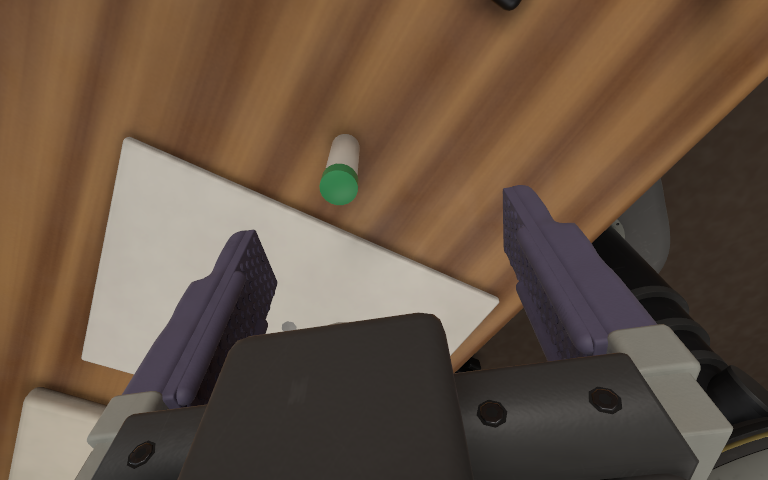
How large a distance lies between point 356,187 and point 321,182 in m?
0.020

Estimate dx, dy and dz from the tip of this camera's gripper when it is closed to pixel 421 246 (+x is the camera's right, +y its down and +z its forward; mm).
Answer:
(32, 6, 171)

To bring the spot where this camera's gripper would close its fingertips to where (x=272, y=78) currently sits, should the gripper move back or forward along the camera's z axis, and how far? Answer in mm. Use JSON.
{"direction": "forward", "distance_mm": 98}

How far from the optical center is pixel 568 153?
0.944ft

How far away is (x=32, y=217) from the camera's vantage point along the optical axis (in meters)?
0.307

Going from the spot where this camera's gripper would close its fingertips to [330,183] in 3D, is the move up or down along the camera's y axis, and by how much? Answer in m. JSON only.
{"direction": "up", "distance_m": 0.031}

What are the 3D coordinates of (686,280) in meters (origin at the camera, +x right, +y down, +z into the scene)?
(1.047, 0.140, 1.373)

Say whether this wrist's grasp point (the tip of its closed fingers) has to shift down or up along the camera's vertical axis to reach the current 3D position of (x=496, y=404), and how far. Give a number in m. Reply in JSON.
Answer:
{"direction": "down", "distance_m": 0.028}

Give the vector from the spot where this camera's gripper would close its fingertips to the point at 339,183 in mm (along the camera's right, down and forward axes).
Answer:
(-24, -31, 65)

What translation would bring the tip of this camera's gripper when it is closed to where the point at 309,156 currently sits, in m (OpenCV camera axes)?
(-0.053, -0.059, 0.127)

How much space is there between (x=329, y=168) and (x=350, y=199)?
0.021 m

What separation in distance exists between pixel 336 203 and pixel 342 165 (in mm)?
22

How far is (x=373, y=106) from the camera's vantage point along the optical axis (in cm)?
26.7

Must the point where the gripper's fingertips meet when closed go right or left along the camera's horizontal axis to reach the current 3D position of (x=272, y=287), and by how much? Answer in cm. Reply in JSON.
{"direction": "left", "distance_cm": 4.5}

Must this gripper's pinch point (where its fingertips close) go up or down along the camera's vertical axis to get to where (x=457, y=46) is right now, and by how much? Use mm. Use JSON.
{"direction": "up", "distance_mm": 120}

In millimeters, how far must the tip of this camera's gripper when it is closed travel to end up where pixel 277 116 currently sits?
156

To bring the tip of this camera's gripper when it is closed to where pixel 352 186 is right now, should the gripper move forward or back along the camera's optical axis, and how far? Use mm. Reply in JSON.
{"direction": "forward", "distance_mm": 67}

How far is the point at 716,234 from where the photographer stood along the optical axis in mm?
1271

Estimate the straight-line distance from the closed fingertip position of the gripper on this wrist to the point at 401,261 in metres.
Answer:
0.171

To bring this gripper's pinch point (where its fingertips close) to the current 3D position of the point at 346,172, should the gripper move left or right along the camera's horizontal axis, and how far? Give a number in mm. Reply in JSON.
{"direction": "left", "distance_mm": 20}
